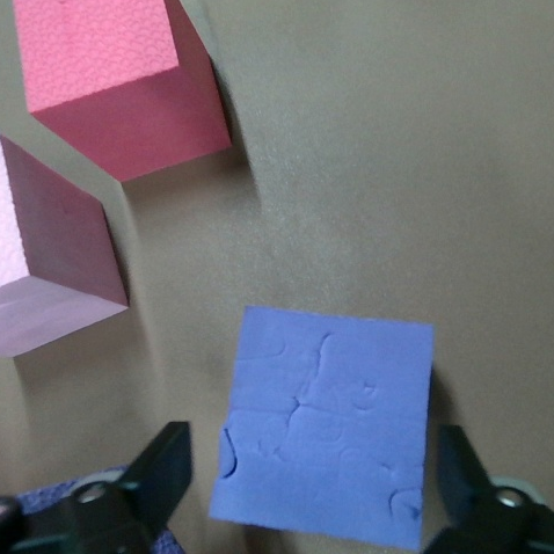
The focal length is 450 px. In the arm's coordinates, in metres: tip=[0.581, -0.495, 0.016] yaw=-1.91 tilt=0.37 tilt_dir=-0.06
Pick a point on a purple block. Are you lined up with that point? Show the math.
Purple block: at (322, 454)
Where the gripper would land: (314, 451)
Gap right in the image ≈ 0.009 m
Gap up in the image ≈ 0.002 m
Image right, in the arm's axes = (cos(yaw), sin(yaw)) = (cos(-1.91), sin(-1.91)) = (-0.333, -0.943)
Image up, in the arm's axes = (-sin(yaw), cos(yaw)) = (0.943, -0.333)
Move = gap right × image right + gap up × image up = 0.009 × (-0.333, -0.943) + 0.002 × (0.943, -0.333) = (-0.001, -0.009) m
New position = tip + move = (0.581, -0.495) + (-0.001, -0.009) = (0.580, -0.504) m
Distance to move = √((-0.001)² + (-0.009)²) = 0.009 m
Lined up (within 0.02 m)? 0.009 < 0.02, so yes
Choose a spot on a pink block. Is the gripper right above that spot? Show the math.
Pink block: at (44, 281)
Where the gripper would land: (314, 451)
Gap right in the image ≈ -0.087 m
Gap up in the image ≈ 0.058 m
Image right, in the arm's axes = (cos(yaw), sin(yaw)) = (cos(-1.91), sin(-1.91)) = (-0.333, -0.943)
Image up, in the arm's axes = (-sin(yaw), cos(yaw)) = (0.943, -0.333)
Move = gap right × image right + gap up × image up = -0.087 × (-0.333, -0.943) + 0.058 × (0.943, -0.333) = (0.084, 0.063) m
New position = tip + move = (0.581, -0.495) + (0.084, 0.063) = (0.665, -0.432) m
Distance to move = √(0.084² + 0.063²) = 0.105 m
Lined up (within 0.02 m)? 0.105 ≥ 0.02, so no
